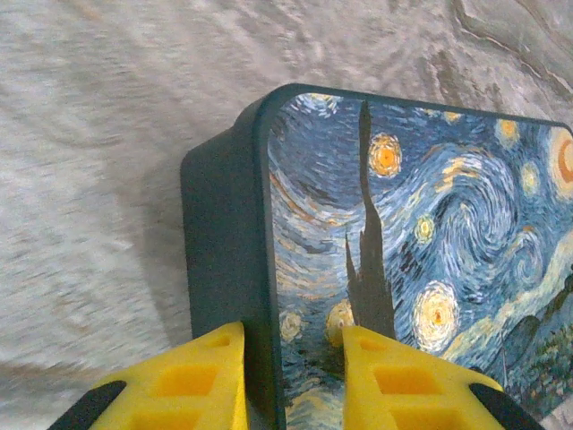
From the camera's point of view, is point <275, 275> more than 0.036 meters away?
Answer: Yes
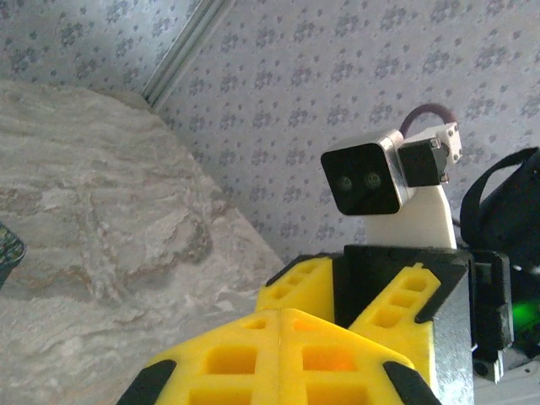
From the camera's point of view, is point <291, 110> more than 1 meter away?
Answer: No
